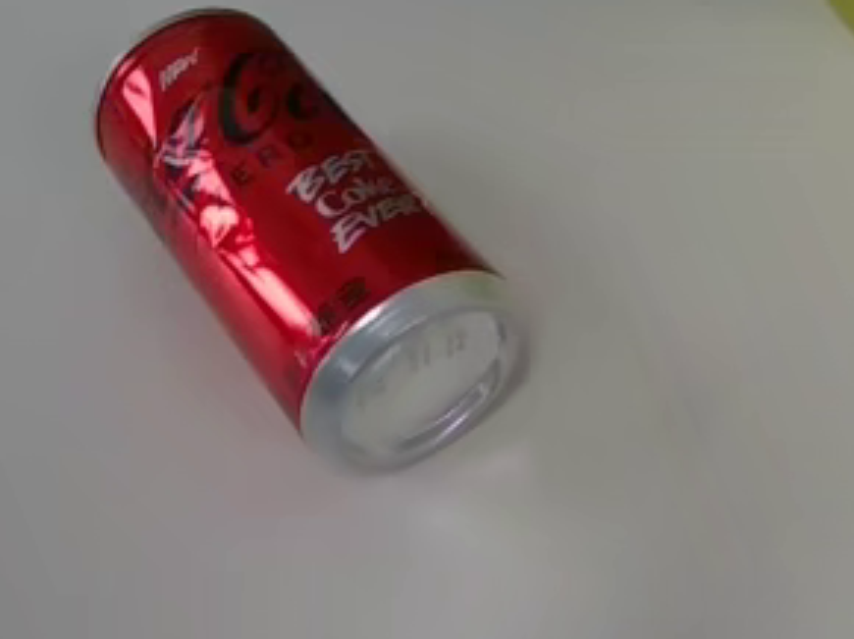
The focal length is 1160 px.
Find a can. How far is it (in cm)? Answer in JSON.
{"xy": [307, 242], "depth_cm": 22.4}
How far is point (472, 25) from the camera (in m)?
0.339
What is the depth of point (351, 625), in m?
0.233
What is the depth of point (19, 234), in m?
0.291
